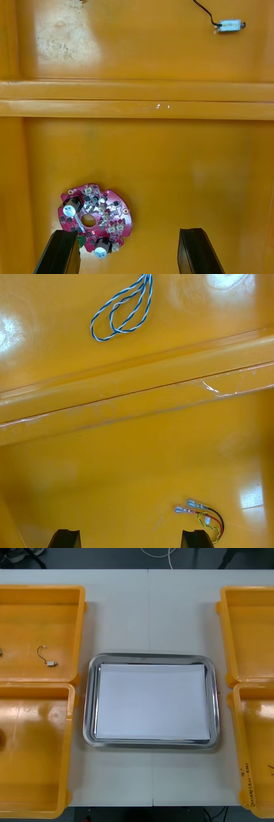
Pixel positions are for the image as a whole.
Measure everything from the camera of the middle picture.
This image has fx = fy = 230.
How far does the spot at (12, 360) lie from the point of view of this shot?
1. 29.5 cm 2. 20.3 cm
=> 2
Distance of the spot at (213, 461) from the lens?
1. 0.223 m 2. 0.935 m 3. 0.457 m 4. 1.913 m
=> 1
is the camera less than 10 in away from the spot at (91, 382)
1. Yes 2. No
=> 1
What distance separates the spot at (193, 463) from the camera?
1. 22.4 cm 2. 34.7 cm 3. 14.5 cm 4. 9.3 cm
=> 1
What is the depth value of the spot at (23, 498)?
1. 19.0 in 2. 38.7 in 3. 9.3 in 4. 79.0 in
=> 3
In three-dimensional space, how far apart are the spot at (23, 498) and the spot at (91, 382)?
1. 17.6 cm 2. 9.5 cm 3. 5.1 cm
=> 1
